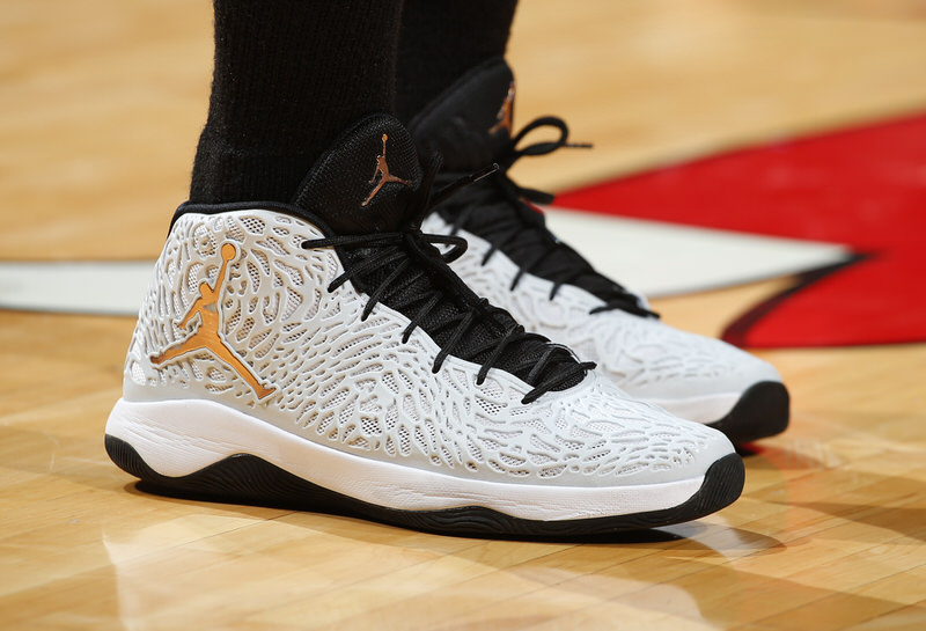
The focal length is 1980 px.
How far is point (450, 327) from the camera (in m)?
0.99
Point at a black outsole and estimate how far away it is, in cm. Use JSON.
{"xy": [457, 523], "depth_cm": 95.9}
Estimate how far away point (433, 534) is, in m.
0.97
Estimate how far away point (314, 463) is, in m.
0.98
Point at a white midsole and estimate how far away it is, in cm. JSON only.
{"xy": [357, 474], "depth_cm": 97.4}
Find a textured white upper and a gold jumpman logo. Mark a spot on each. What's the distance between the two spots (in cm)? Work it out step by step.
Textured white upper: at (380, 372), depth ≈ 97.3 cm
Gold jumpman logo: at (211, 329), depth ≈ 98.7 cm
Difference in the image plane ≈ 8.8 cm
Depth difference = 98.7 − 97.3 = 1.4 cm
Straight-line distance = √(difference in the image plane² + depth difference²) = √(8.8² + 1.4²) = 8.9 cm
